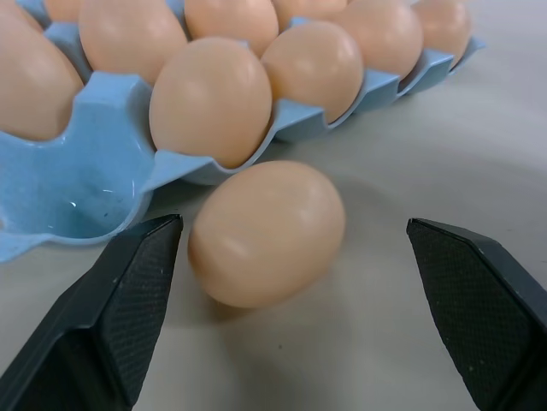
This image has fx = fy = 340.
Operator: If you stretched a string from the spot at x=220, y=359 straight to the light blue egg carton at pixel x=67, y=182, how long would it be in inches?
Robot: Around 3.2 in.
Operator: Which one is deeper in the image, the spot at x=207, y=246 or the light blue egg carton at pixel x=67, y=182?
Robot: The light blue egg carton at pixel x=67, y=182 is further away.
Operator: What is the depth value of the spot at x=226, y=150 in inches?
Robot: I'd estimate 4.6 in.
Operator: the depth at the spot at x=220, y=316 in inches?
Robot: 4.1 in or so.
